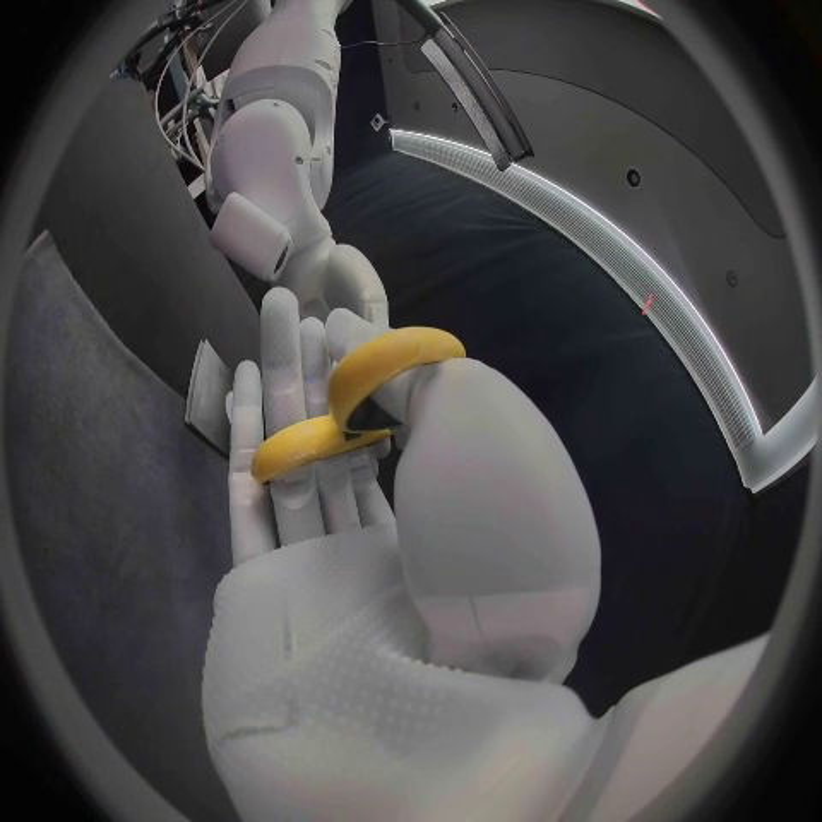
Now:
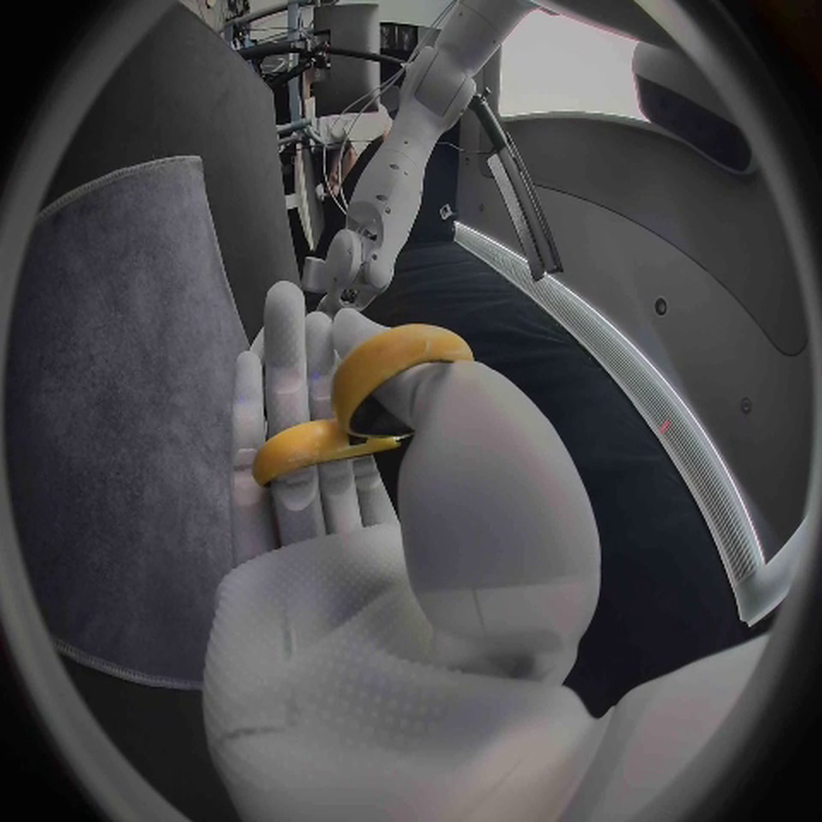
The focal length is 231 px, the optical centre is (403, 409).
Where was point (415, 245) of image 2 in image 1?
[352, 169]
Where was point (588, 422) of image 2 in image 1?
[573, 308]
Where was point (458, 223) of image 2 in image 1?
[393, 130]
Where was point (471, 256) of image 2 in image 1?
[416, 160]
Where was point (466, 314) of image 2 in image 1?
[424, 224]
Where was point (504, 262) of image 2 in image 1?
[454, 158]
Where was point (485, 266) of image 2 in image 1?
[433, 167]
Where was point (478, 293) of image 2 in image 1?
[432, 198]
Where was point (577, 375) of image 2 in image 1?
[554, 261]
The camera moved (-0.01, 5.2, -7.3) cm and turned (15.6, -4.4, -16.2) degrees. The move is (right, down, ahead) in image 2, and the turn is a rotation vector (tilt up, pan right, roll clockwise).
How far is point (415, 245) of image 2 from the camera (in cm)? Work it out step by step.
Same point in image 1: (352, 169)
Lens distortion: too large to triangulate
Depth ≈ 227.0 cm
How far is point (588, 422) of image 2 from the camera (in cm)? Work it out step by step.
Same point in image 1: (573, 308)
Lens distortion: too large to triangulate
Depth ≈ 92.5 cm
